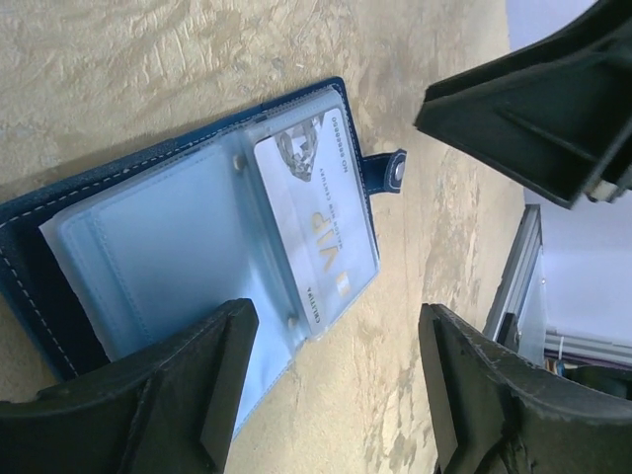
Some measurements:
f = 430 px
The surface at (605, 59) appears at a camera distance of 0.155 metres.
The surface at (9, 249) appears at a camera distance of 0.105 metres.
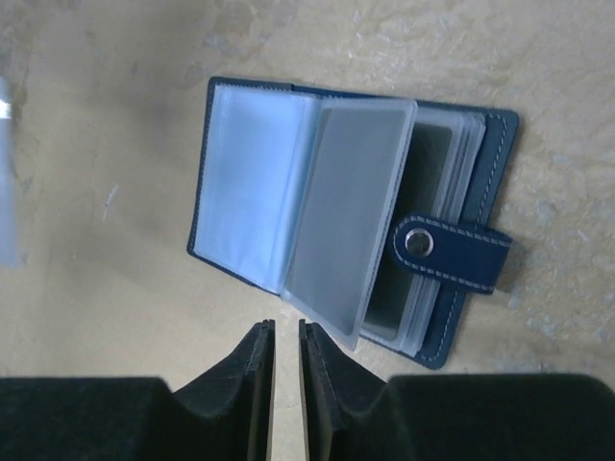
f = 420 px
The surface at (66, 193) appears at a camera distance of 0.341 metres.
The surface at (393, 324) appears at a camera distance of 0.167 metres.
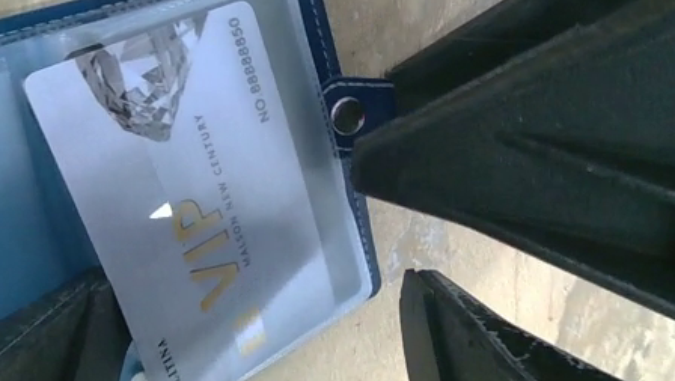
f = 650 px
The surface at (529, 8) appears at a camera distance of 0.171 metres.
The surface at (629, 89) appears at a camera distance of 0.126 metres.
